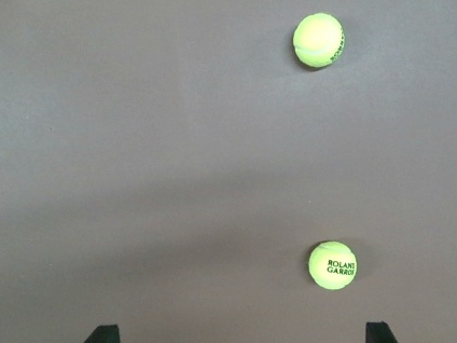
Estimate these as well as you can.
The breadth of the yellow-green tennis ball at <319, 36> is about 6 centimeters.
